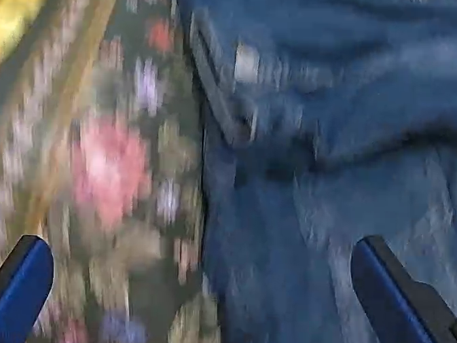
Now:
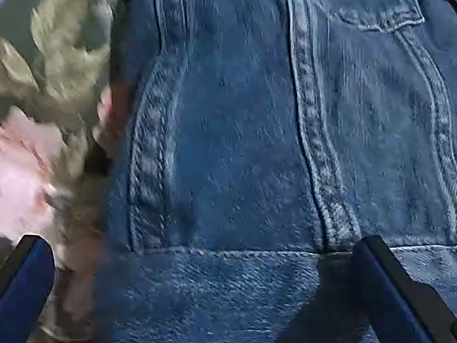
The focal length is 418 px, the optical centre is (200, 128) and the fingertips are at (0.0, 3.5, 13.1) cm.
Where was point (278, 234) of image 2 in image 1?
out of view
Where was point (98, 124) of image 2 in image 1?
out of view
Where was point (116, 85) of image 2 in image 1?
out of view
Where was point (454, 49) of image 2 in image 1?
out of view
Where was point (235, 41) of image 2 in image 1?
[299, 310]
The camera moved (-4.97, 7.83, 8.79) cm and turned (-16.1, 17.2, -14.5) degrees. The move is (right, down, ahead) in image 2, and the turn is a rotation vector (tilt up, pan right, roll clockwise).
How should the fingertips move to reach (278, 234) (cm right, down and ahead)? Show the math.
Same point in image 1: out of view, so can't triangulate
Depth by eye: about 11.3 cm
Right of the camera: about 2.2 cm
Down from the camera: about 3.0 cm
From the fingertips = (right, down, depth) - fingertips = (2.2, 3.0, 11.3) - (0.0, 3.5, 13.1) = (2.2, -0.5, -1.8) cm
If I closed now, would that point be between the fingertips? maybe
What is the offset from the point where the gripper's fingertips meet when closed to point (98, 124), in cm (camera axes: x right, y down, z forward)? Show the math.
Same point in image 1: out of view, so can't triangulate
Depth by eye: about 14.6 cm
Right of the camera = (x - centre x) * depth / focal length = (98 - 200) * 14.6 / 418 = -3.6 cm
Down from the camera = (y - centre y) * depth / focal length = (124 - 128) * 14.6 / 418 = -0.1 cm
From the fingertips = (right, down, depth) - fingertips = (-3.6, -0.1, 14.6) - (0.0, 3.5, 13.1) = (-3.6, -3.6, 1.5) cm
If I closed now, would that point be between the fingertips? no
